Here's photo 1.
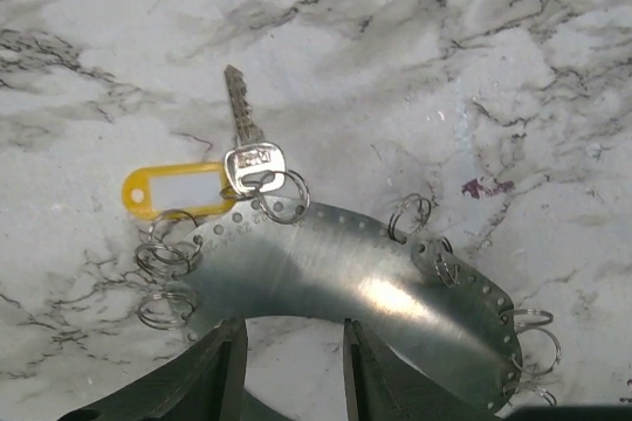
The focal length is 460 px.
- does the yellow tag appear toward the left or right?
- Left.
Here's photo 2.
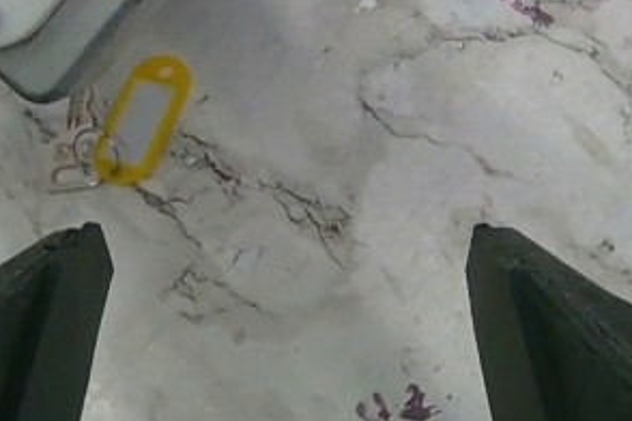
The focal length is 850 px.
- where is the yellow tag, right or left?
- Left.
